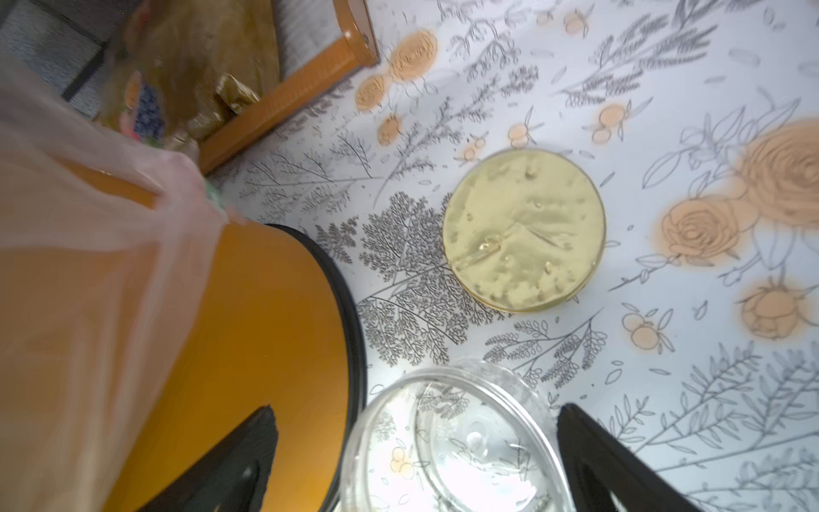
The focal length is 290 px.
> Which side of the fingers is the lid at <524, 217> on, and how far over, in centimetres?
5.8 right
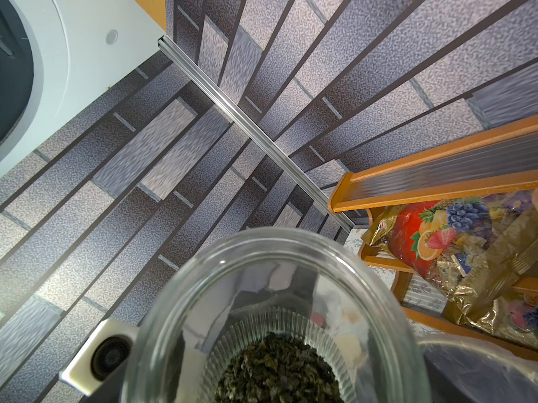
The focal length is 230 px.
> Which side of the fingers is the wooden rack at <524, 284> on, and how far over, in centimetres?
32.1 right
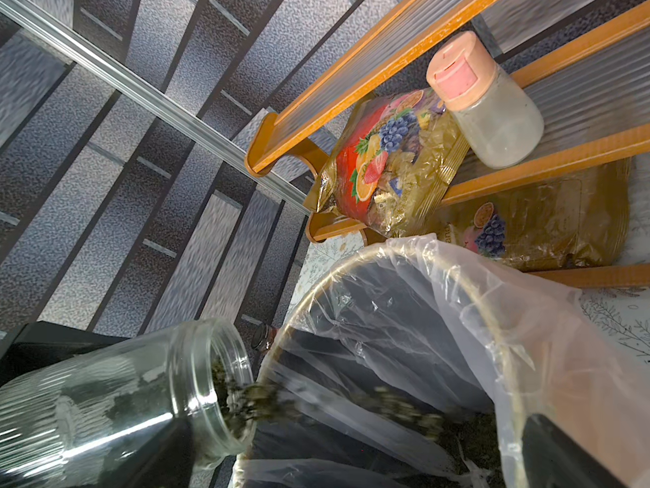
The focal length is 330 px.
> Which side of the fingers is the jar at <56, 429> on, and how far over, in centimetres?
13.7 left
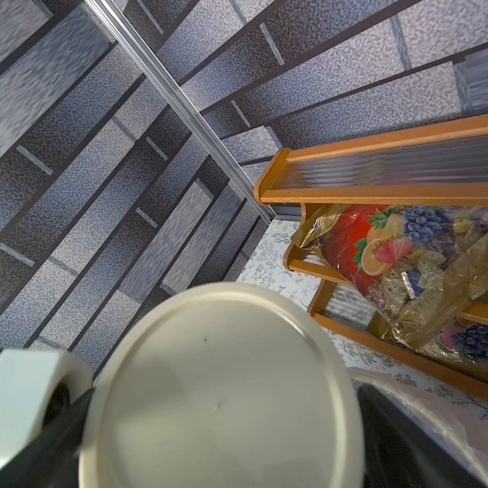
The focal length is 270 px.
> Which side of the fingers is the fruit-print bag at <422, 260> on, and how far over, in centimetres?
22.9 right
